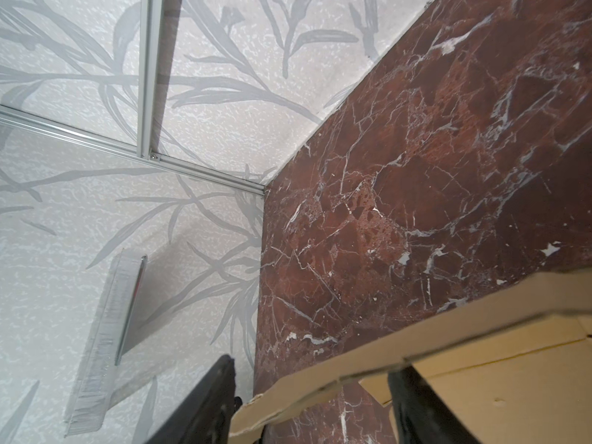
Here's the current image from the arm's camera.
### Would point [486, 203] be farther from the viewpoint than point [470, 425]? True or false?
True

### camera to point [483, 276] distance pls
[mm] No need to be exact.
260

### How far is point [486, 203] from point [426, 226], in mm? No need to be exact.
76

### Say which is more distant from the camera: point [83, 310] or point [261, 210].
point [261, 210]

### Ranking point [561, 346] and point [426, 226] by distance from the camera, which comes out farther?
point [426, 226]

